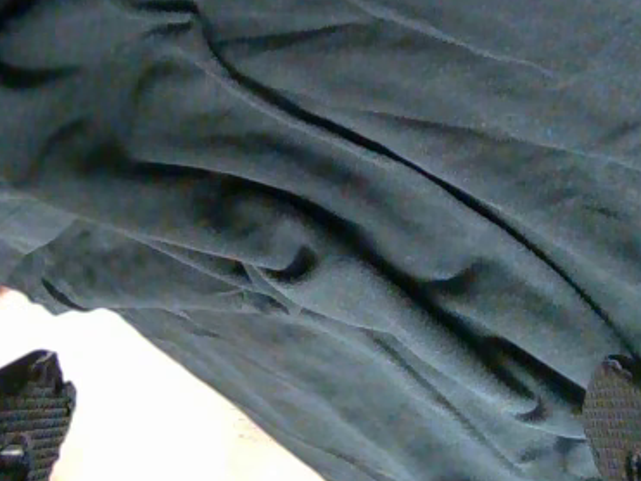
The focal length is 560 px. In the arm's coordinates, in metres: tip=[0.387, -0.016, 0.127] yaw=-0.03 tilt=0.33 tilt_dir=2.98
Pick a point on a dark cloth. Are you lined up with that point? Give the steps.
Dark cloth: at (425, 127)
Going straight down, the gripper lands at: (440, 143)
Gap right in the picture ≈ -0.005 m
Gap up in the picture ≈ 0.006 m
Picture right, in the arm's axes = (cos(yaw), sin(yaw)) = (cos(-0.03), sin(-0.03)) = (1.000, -0.030)
Picture up, in the arm's axes = (-sin(yaw), cos(yaw)) = (0.030, 1.000)
Move = gap right * picture right + gap up * picture up = -0.005 * (1.000, -0.030) + 0.006 * (0.030, 1.000) = (-0.005, 0.006) m
Target = tip + move = (0.387, -0.016) + (-0.005, 0.006) = (0.382, -0.010) m
Length of the move = sqrt((-0.005)^2 + 0.006^2) = 0.008 m
Lined up (within 0.02 m)? 0.008 < 0.02, so yes
